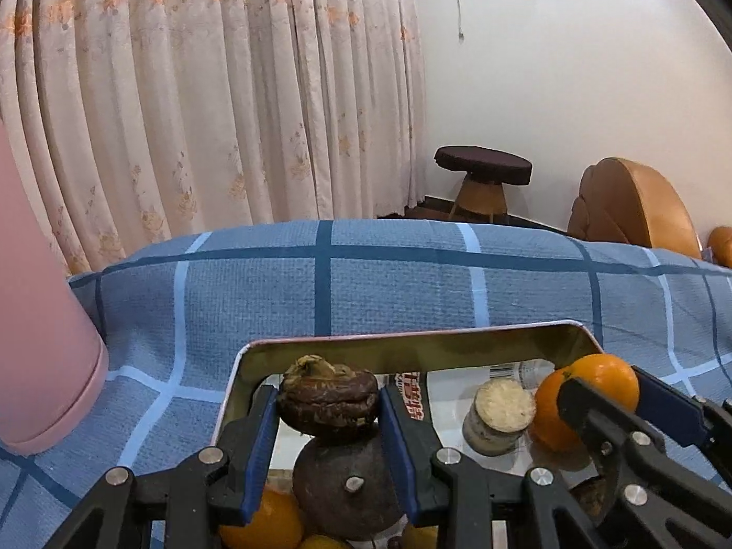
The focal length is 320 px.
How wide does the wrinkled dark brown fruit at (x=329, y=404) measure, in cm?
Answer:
3.6
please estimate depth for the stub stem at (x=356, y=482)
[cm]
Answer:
9.8
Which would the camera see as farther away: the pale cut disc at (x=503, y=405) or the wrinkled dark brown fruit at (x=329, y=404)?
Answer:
pale cut disc
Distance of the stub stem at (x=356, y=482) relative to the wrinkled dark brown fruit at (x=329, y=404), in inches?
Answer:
1.1
